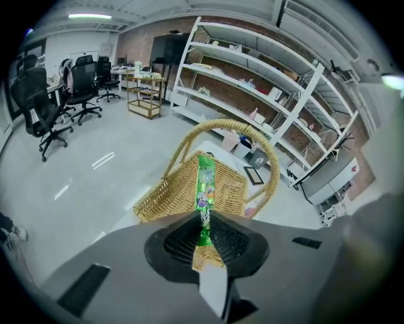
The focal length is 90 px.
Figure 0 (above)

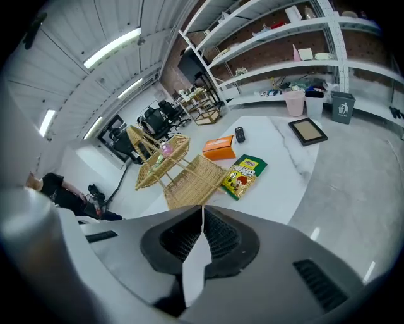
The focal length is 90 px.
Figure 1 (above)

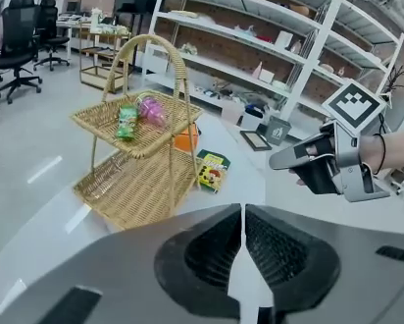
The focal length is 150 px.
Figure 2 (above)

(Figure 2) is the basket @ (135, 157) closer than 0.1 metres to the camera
No.
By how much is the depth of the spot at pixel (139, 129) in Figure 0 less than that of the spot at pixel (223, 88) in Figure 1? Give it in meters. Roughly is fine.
1.0
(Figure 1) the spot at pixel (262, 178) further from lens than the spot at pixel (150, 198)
No.
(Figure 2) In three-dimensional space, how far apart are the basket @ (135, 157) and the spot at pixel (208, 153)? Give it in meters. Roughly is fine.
0.4
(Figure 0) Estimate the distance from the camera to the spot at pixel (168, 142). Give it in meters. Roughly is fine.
1.3
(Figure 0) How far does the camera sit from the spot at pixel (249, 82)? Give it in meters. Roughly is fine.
1.3
